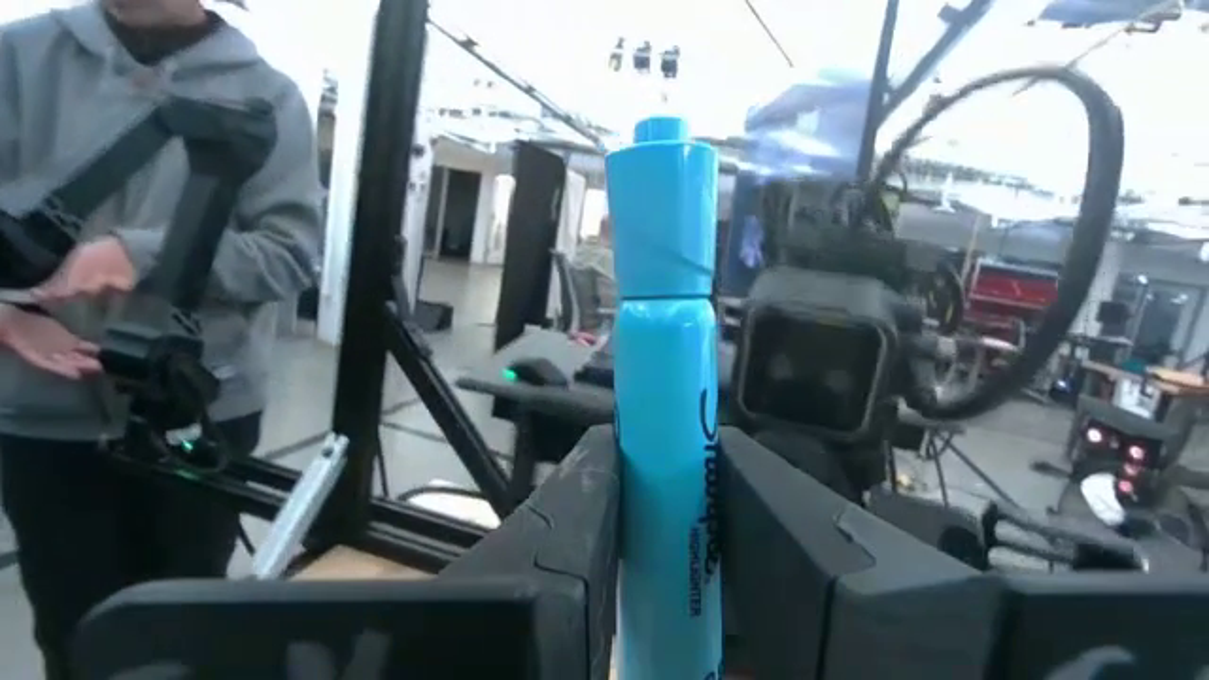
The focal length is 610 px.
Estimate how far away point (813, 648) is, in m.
0.064
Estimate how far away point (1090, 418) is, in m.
3.683
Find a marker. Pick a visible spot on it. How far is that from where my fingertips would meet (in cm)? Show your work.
Where the fingertips would meet: pixel (665, 446), depth ≈ 10.9 cm
Marker: pixel (662, 170), depth ≈ 9.0 cm
Ahead = object depth - fingertip depth = 9.0 - 10.9 = -1.9 cm
Right of the fingertips ≈ -0.2 cm
Down from the fingertips ≈ -4.4 cm
Straight-line distance = √(ahead² + right² + down²) = √((-1.9)² + (-0.2)² + (-4.4)²) = 4.8 cm
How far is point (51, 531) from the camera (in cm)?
79.9
